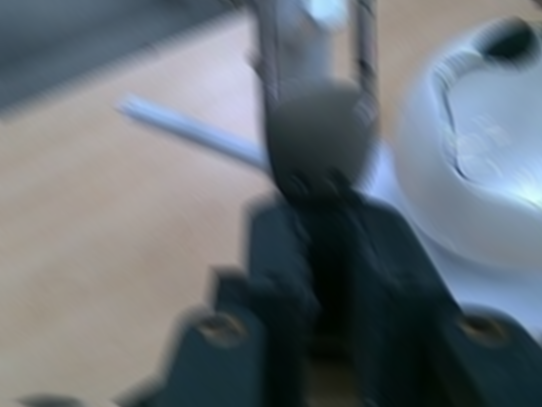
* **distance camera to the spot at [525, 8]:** 20.4 inches
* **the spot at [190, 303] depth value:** 12.1 inches
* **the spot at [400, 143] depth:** 11.1 inches
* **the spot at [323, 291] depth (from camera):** 4.1 inches
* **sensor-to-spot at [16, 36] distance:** 66.4 inches
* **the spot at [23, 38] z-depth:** 66.0 inches
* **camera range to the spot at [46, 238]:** 13.5 inches
